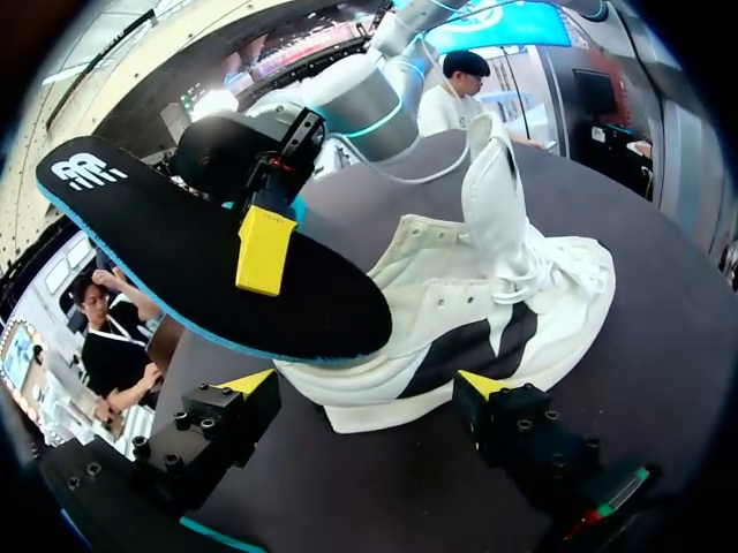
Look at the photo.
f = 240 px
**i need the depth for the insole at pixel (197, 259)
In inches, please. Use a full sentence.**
Relative to the camera, the insole at pixel (197, 259) sits at a depth of 3 in.

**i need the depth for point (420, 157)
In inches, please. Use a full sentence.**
Relative to the camera, point (420, 157) sits at a depth of 25 in.

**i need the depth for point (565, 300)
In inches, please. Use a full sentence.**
Relative to the camera, point (565, 300) sits at a depth of 5 in.

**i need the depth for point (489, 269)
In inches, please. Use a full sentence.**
Relative to the camera, point (489, 269) sits at a depth of 4 in.

